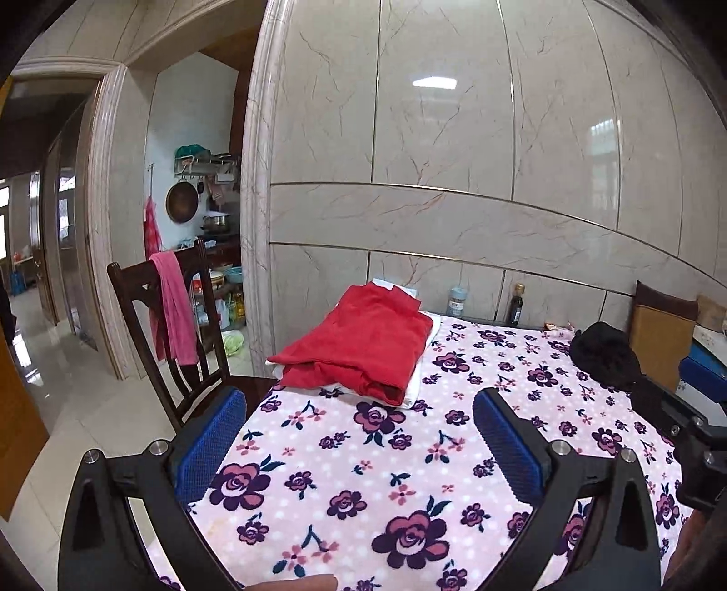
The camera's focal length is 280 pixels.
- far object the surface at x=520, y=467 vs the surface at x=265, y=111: The surface at x=265, y=111
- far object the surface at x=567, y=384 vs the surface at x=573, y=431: The surface at x=567, y=384
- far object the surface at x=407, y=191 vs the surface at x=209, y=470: The surface at x=407, y=191
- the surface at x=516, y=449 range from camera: 7.5cm
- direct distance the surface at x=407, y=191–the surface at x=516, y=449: 75.2cm
